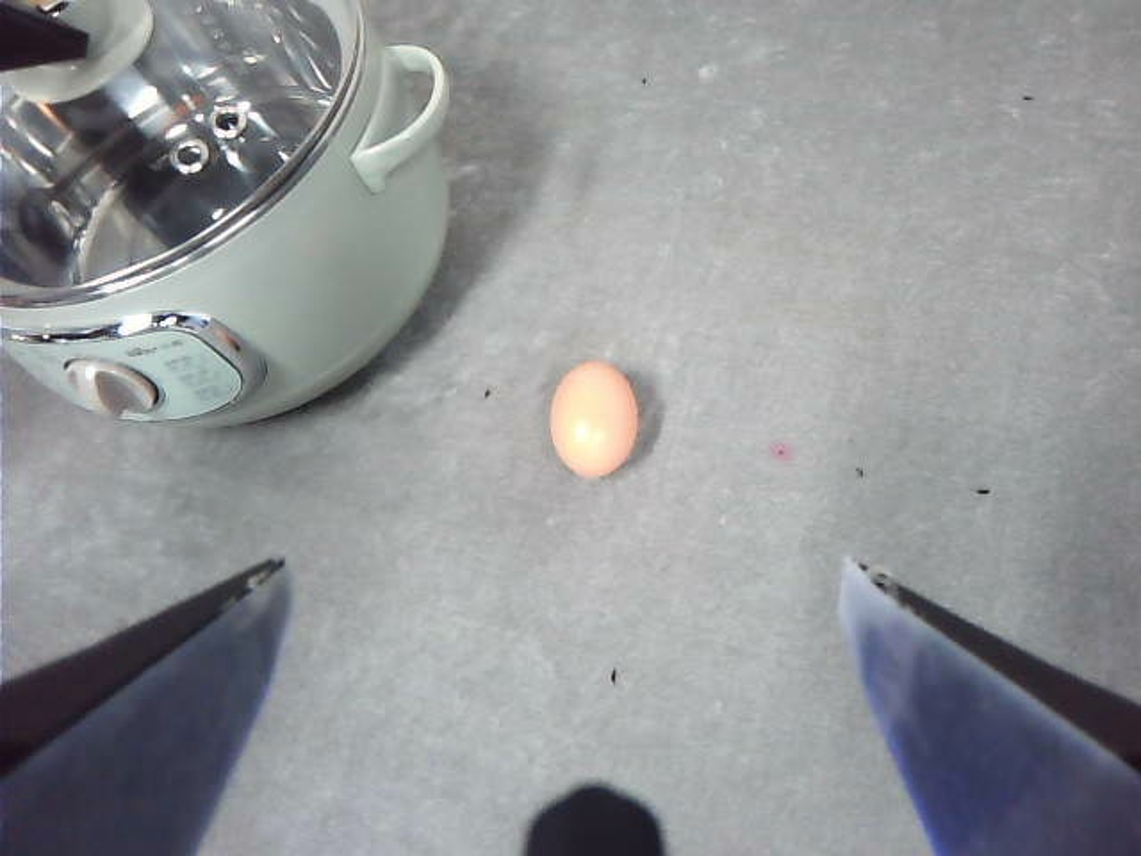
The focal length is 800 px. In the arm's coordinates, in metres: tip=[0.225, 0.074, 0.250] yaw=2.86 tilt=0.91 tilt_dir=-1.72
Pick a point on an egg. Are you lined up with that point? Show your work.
Egg: pixel (592, 405)
Spot straight below the gripper: (675, 767)
Offset right in the picture ≈ -0.028 m
Offset up in the picture ≈ 0.150 m
Picture right, in the arm's axes = (cos(yaw), sin(yaw)) = (cos(2.86), sin(2.86)) = (-0.961, 0.278)
Picture up, in the arm's axes = (-sin(yaw), cos(yaw)) = (-0.278, -0.961)
Move = offset right * picture right + offset up * picture up = -0.028 * (-0.961, 0.278) + 0.150 * (-0.278, -0.961) = (-0.015, -0.152) m
New position = tip + move = (0.225, 0.074) + (-0.015, -0.152) = (0.210, -0.078) m
Length of the move = sqrt((-0.015)^2 + (-0.152)^2) = 0.153 m
Lined up (within 0.02 m)? 0.153 >= 0.02, so no
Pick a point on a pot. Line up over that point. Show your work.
Pot: pixel (223, 188)
Spot straight below the gripper: (675, 767)
Offset right in the picture ≈ -0.234 m
Offset up in the picture ≈ 0.298 m
Picture right, in the arm's axes = (cos(yaw), sin(yaw)) = (cos(2.86), sin(2.86)) = (-0.961, 0.278)
Picture up, in the arm's axes = (-sin(yaw), cos(yaw)) = (-0.278, -0.961)
Move = offset right * picture right + offset up * picture up = -0.234 * (-0.961, 0.278) + 0.298 * (-0.278, -0.961) = (0.142, -0.351) m
New position = tip + move = (0.225, 0.074) + (0.142, -0.351) = (0.367, -0.277) m
Length of the move = sqrt(0.142^2 + (-0.351)^2) = 0.379 m
Lined up to begin with (within 0.02 m)? 0.379 >= 0.02, so no
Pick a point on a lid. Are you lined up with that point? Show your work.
Lid: pixel (145, 147)
Spot straight below the gripper: (675, 767)
Offset right in the picture ≈ -0.268 m
Offset up in the picture ≈ 0.308 m
Picture right, in the arm's axes = (cos(yaw), sin(yaw)) = (cos(2.86), sin(2.86)) = (-0.961, 0.278)
Picture up, in the arm's axes = (-sin(yaw), cos(yaw)) = (-0.278, -0.961)
Move = offset right * picture right + offset up * picture up = -0.268 * (-0.961, 0.278) + 0.308 * (-0.278, -0.961) = (0.172, -0.370) m
New position = tip + move = (0.225, 0.074) + (0.172, -0.370) = (0.397, -0.296) m
Length of the move = sqrt(0.172^2 + (-0.370)^2) = 0.408 m
Lined up (within 0.02 m)? 0.408 >= 0.02, so no
